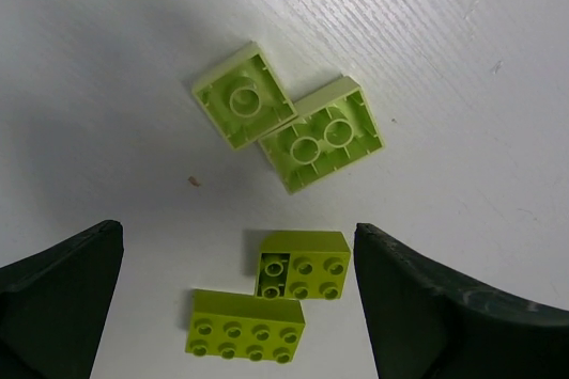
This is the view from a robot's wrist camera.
- Measured horizontally, which is nearer the left border of the photo: the lime green lego located at (233, 325) or the green brick located at (334, 132)?
= the lime green lego
- To widen the gap between the lime green lego located at (233, 325) and the green brick located at (334, 132), which way in the picture should the lime green lego located at (233, 325) be slid, left or right?
= left
